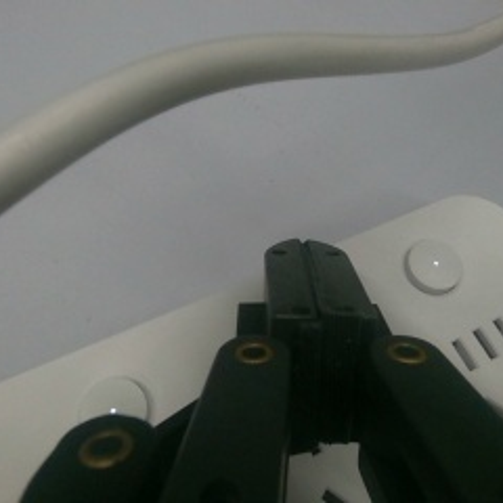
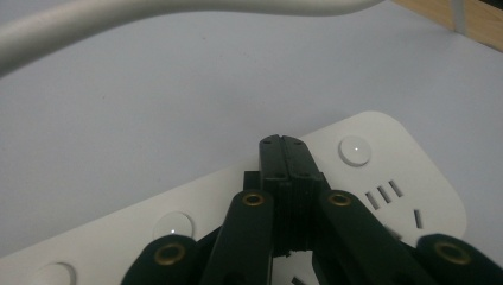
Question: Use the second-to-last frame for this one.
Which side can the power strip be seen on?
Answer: Right

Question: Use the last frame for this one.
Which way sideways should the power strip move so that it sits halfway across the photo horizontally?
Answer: Left

